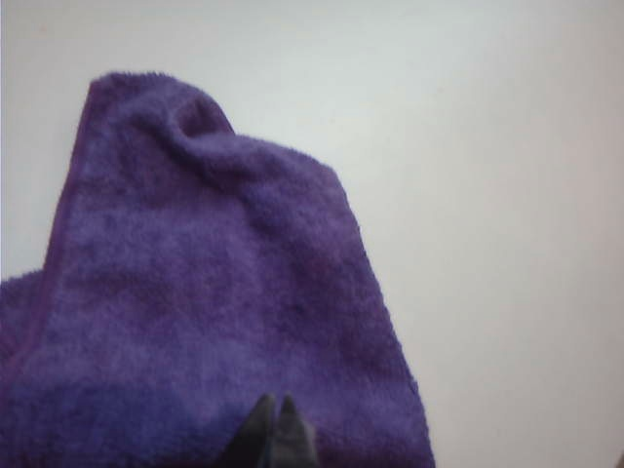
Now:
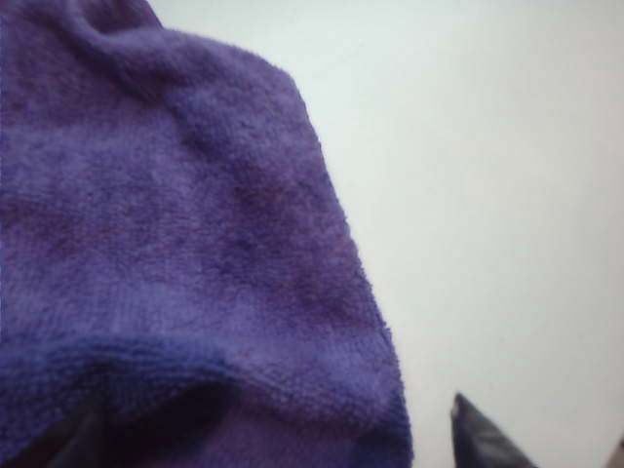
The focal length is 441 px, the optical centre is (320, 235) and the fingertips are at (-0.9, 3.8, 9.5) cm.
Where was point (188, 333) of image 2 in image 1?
[258, 383]
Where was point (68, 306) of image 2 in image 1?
[166, 357]
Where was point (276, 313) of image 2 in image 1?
[324, 366]
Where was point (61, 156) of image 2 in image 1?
[158, 236]
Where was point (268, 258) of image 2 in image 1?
[318, 321]
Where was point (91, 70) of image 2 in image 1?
[179, 165]
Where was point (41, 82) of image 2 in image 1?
[140, 174]
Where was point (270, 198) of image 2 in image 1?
[321, 272]
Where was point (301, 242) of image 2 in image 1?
[345, 308]
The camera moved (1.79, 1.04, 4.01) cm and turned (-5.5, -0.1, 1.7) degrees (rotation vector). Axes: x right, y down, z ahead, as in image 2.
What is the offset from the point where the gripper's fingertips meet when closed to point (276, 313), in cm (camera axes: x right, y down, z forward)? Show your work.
Same point in image 1: (324, 366)
Lens distortion: small
With the camera's turn undone = (324, 366) rotated by (5.5, 0.1, -1.7) degrees = (328, 321)
Parallax in x = 328 - 276 = 52 px
Pixels from centre = 328 - 320 = 8 px
Depth = (focal length * move right - pixels from centre * move ahead) / parallax = (441 * 1.79 - 8 * 4.01) / 52 = (789.39 - 32.08) / 52 = 757.31 / 52 = 14.6 cm
Right of the camera = (x - centre x) * depth / focal length = (276 - 320) * 14.6 / 441 = -1.5 cm
Down from the camera = (y - centre y) * depth / focal length = (313 - 235) * 14.6 / 441 = 2.6 cm
Offset = (right, down, depth) - fingertips = (-1.5, 2.6, 14.6) - (-0.9, 3.8, 9.5) = (-0.6, -1.2, 5.1) cm
Would the fingertips close on that exact spot? no
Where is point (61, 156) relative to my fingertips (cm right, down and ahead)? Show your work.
Same point in image 1: (158, 236)
Lens distortion: small
With the camera's turn undone = (158, 236) rotated by (5.5, 0.1, -1.7) degrees = (158, 198)
Parallax in x = 158 - 61 = 97 px
Pixels from centre = 158 - 320 = -162 px
Depth = (focal length * move right - pixels from centre * move ahead) / parallax = (441 * 1.79 - (-162) * 4.01) / 97 = (789.39 - (-649.62)) / 97 = 1439.01 / 97 = 14.8 cm
Right of the camera = (x - centre x) * depth / focal length = (61 - 320) * 14.8 / 441 = -8.7 cm
Down from the camera = (y - centre y) * depth / focal length = (156 - 235) * 14.8 / 441 = -2.7 cm
Offset = (right, down, depth) - fingertips = (-8.7, -2.7, 14.8) - (-0.9, 3.8, 9.5) = (-7.8, -6.5, 5.3) cm
Would the fingertips close on that exact spot? no
